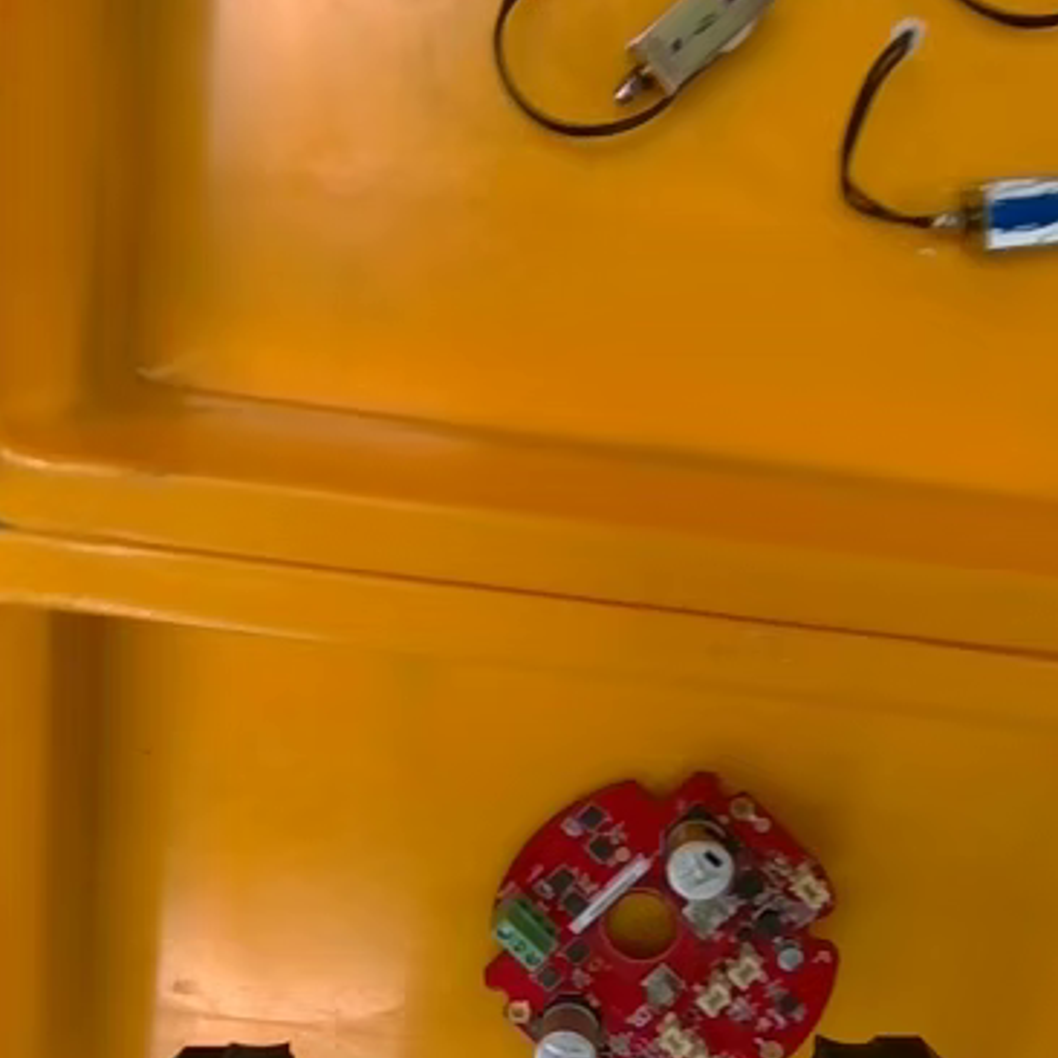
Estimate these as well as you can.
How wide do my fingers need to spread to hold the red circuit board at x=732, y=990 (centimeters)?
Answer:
9.1
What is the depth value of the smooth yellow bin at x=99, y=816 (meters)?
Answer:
0.300
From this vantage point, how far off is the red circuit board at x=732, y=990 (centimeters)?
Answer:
30.2
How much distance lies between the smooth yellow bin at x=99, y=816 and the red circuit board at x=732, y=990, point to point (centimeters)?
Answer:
17.4
